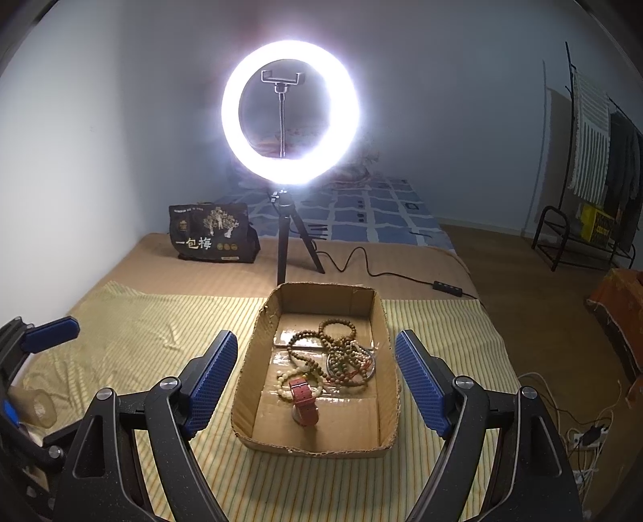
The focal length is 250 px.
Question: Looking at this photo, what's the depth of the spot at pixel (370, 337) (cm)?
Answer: 36.7 cm.

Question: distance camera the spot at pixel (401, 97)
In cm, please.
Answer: 123.8 cm.

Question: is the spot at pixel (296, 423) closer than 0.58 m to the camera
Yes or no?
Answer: Yes.

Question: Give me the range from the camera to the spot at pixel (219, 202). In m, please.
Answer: 1.054 m.

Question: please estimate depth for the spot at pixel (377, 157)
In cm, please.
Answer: 113.4 cm.

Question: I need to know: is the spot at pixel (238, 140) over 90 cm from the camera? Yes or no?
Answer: No.

